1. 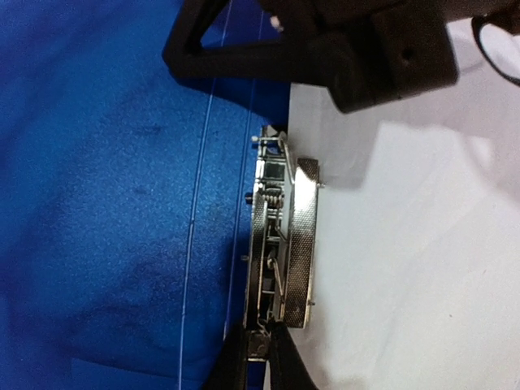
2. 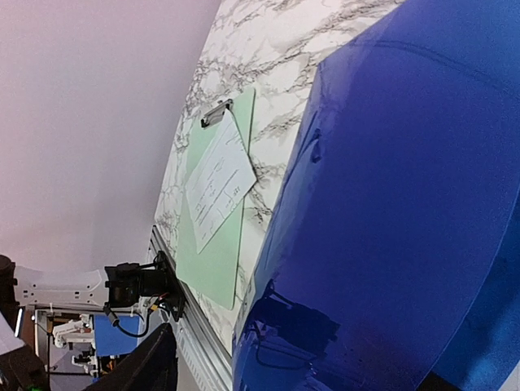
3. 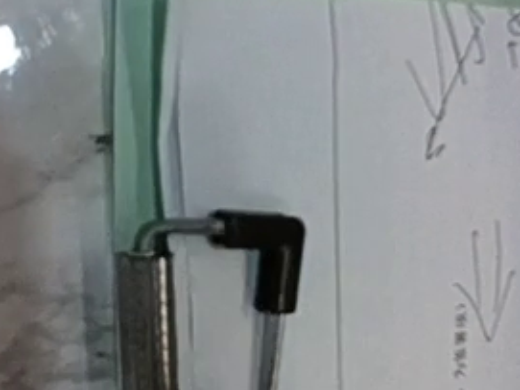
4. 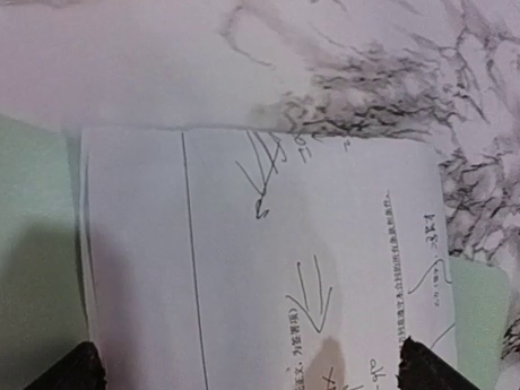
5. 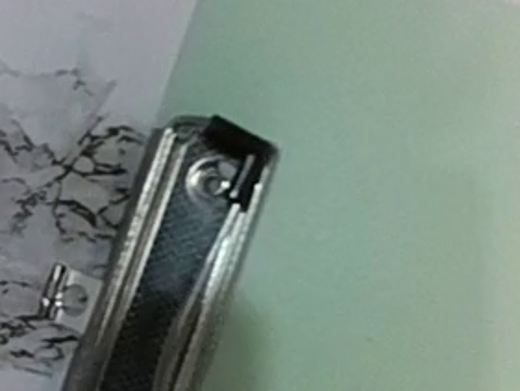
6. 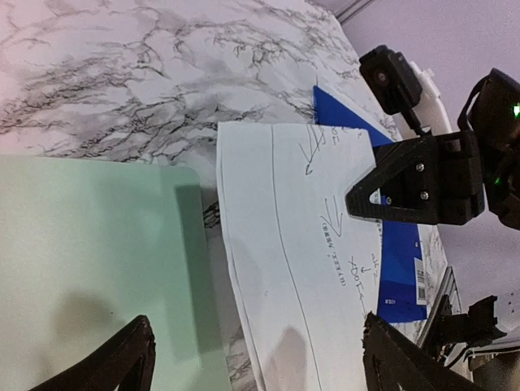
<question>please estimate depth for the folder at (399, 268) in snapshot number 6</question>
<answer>I'd estimate 32.5 centimeters.</answer>
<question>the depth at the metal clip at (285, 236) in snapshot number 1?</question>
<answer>Roughly 10.7 centimeters.</answer>
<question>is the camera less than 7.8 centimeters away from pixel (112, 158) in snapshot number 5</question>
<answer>no</answer>
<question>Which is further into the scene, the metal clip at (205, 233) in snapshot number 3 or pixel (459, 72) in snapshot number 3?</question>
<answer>My answer is pixel (459, 72) in snapshot number 3.</answer>
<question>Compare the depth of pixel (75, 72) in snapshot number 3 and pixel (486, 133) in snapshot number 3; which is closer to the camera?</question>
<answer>Pixel (75, 72) in snapshot number 3 sits closer.</answer>
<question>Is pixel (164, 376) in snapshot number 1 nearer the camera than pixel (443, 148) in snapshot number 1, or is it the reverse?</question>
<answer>Pixel (164, 376) in snapshot number 1 is closest.</answer>
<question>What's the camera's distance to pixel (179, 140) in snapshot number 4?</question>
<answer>Close to 12.1 centimeters.</answer>
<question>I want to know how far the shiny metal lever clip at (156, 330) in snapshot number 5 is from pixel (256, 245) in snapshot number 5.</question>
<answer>roughly 3.0 centimeters</answer>
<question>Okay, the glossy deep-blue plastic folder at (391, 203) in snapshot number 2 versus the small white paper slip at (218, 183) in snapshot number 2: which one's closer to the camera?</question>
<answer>The nearer one is the glossy deep-blue plastic folder.</answer>
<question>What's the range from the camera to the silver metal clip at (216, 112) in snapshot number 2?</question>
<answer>I'd estimate 45.8 centimeters.</answer>
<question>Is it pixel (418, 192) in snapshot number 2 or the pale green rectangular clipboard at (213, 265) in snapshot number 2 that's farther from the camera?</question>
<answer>The pale green rectangular clipboard at (213, 265) in snapshot number 2 lies farther out.</answer>
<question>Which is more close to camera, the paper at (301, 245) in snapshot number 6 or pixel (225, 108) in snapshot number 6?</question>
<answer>Pretty sure it's the paper at (301, 245) in snapshot number 6.</answer>
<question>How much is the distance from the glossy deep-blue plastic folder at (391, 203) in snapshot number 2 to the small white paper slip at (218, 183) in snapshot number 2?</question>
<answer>Roughly 27.0 centimeters.</answer>
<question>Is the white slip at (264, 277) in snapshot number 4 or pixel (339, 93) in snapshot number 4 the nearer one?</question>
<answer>The white slip at (264, 277) in snapshot number 4.</answer>
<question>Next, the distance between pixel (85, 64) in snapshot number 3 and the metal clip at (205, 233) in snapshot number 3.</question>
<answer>Around 3.2 centimeters.</answer>
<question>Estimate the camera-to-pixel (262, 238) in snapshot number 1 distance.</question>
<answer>Approximately 10.6 centimeters.</answer>
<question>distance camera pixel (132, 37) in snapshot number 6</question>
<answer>About 21.7 centimeters from the camera.</answer>
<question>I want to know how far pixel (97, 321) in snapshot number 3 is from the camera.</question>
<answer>I'd say 9.9 centimeters.</answer>
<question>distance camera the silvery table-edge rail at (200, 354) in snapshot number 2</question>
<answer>Estimated at 42.5 centimeters.</answer>
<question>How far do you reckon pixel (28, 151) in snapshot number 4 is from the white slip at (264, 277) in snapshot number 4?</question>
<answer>Best guess: 8.3 centimeters.</answer>
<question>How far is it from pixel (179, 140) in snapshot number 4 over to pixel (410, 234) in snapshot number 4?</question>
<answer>approx 10.0 centimeters</answer>
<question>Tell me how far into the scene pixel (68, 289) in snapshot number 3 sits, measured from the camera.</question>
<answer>Somewhere near 9.6 centimeters.</answer>
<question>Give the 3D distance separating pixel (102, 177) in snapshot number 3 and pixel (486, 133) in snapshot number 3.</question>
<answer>My estimate is 7.6 centimeters.</answer>
